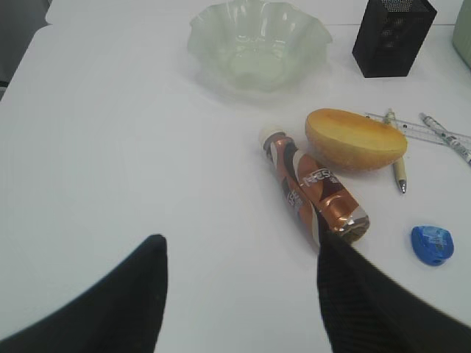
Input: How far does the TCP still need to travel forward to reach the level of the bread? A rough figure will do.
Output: 30 centimeters
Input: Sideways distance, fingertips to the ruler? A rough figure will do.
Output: right: 23 centimeters
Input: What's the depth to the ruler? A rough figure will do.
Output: 49 centimeters
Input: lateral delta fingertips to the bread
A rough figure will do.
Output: right: 13 centimeters
